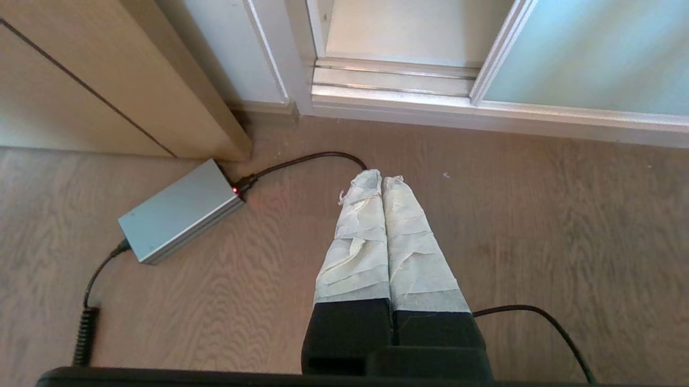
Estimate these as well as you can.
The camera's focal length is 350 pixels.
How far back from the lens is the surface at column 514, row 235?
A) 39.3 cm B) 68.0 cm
B

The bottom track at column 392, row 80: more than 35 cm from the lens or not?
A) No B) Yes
B

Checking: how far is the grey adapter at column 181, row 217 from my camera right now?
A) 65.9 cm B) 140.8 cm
A

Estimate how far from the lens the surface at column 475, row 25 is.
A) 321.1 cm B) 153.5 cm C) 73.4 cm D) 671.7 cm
C

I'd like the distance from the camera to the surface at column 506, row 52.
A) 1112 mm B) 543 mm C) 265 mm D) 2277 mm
B

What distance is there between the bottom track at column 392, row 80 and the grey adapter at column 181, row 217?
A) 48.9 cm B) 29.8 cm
A

